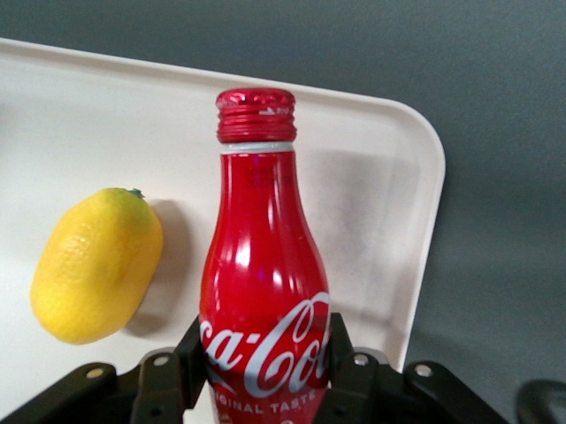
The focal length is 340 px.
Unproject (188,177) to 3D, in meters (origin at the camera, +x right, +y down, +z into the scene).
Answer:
(-0.059, -0.021, 0.203)

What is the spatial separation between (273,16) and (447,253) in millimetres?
172

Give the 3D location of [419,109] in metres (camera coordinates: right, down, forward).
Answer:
(0.075, -0.059, 0.192)

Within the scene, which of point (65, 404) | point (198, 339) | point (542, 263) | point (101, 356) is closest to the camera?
point (65, 404)

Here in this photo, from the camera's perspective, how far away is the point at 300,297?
112 millimetres

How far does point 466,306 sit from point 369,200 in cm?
7.9

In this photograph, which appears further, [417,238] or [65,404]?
[417,238]

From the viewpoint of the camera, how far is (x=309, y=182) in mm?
195

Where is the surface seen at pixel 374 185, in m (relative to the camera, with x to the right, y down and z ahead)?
(0.049, -0.015, 0.192)

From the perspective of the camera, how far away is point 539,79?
186 millimetres

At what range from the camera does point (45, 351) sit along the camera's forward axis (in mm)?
210

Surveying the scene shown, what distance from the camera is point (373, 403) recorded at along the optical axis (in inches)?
3.33

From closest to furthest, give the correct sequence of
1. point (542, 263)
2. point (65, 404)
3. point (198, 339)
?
point (65, 404)
point (198, 339)
point (542, 263)

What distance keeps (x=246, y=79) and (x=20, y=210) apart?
16.6 centimetres

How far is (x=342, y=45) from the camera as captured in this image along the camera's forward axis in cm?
19.8

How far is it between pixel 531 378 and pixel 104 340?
0.243 meters

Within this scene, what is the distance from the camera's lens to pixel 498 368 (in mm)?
182

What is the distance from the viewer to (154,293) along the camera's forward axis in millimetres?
202

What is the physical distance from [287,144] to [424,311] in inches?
5.14

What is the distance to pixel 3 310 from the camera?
214mm

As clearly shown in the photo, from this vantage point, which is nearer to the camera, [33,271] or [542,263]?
[542,263]

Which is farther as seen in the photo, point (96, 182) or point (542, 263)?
point (96, 182)

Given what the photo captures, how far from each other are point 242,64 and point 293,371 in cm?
17.1
